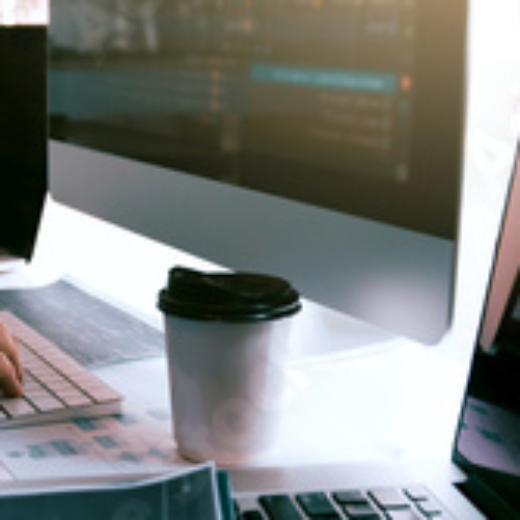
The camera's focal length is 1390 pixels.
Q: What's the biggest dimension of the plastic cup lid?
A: 8.2 cm.
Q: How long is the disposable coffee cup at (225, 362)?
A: 11.3 cm.
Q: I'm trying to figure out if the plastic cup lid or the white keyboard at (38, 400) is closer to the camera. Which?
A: The plastic cup lid.
